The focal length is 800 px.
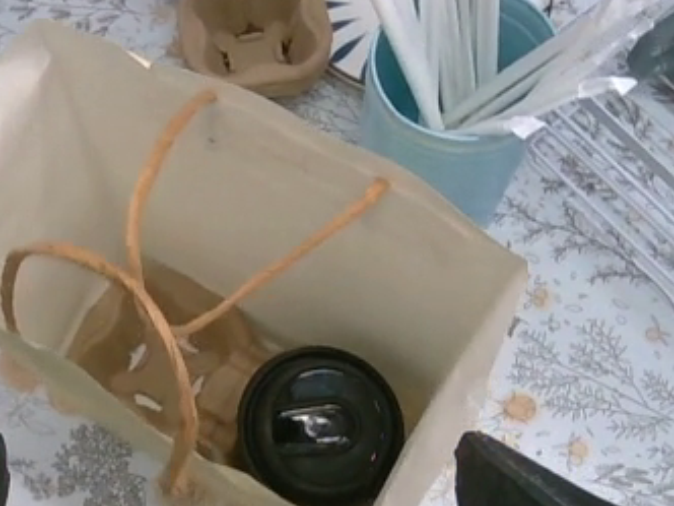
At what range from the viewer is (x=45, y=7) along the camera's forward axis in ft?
2.147

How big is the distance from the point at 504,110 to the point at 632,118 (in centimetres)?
18.6

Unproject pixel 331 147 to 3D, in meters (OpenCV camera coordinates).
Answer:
(-0.003, -0.039, 0.306)

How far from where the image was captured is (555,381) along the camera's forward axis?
549 mm

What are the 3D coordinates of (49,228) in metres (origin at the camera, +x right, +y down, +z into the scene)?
(-0.141, -0.013, 0.381)

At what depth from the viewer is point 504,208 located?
60.1cm

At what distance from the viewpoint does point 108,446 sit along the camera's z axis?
1.678 ft

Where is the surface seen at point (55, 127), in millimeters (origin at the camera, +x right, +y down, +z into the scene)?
(-123, -55, 344)

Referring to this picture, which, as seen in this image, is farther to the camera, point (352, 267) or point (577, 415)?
point (577, 415)

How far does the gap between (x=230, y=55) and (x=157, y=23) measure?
0.080 meters

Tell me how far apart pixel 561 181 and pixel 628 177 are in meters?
0.047

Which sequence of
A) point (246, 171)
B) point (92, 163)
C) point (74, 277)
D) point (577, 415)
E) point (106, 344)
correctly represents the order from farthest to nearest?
1. point (577, 415)
2. point (106, 344)
3. point (74, 277)
4. point (92, 163)
5. point (246, 171)

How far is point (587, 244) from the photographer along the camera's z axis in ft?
1.945

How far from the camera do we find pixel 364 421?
0.415m

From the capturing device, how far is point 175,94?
319 mm

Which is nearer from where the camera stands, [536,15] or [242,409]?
[242,409]

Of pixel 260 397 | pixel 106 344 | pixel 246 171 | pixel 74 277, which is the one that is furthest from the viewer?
pixel 106 344

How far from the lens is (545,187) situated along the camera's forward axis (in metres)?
0.609

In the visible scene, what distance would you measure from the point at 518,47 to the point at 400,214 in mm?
222

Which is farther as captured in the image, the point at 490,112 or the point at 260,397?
the point at 490,112

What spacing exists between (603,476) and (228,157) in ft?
1.113

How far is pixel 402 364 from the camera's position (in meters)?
0.421

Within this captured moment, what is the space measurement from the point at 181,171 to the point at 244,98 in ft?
0.254
